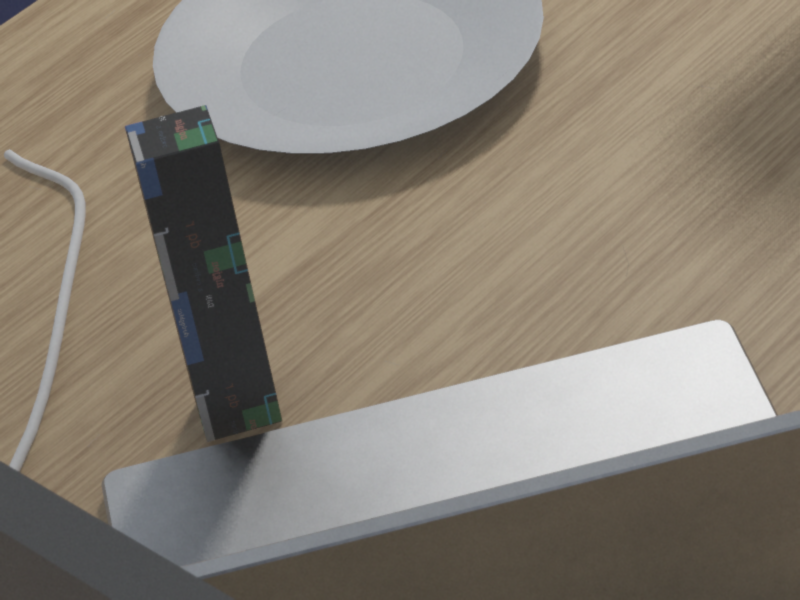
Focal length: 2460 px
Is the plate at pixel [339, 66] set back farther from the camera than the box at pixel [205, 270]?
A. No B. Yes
B.
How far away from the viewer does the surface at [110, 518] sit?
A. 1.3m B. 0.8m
A.
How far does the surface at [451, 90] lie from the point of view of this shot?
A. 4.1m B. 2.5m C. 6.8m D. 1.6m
D.
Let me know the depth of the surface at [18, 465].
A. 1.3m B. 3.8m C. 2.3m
A.
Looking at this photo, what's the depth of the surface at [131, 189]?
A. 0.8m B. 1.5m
B.
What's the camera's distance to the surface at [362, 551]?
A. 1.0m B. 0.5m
A.
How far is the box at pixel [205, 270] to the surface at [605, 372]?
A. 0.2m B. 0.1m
A.
